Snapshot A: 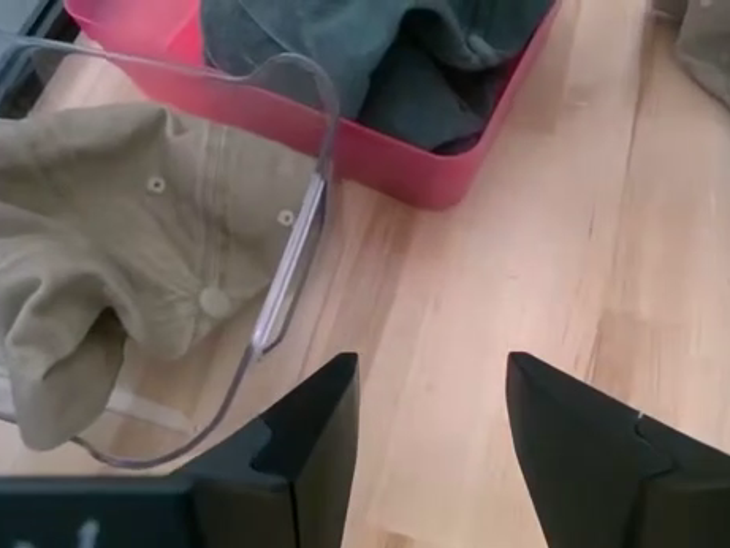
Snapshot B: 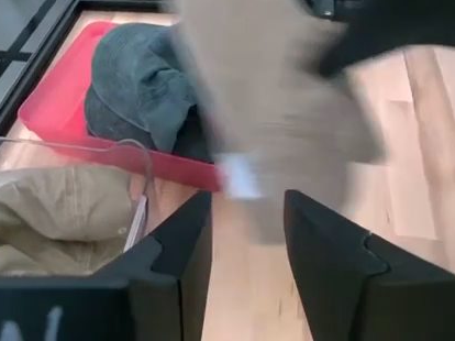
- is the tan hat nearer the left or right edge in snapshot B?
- Left.
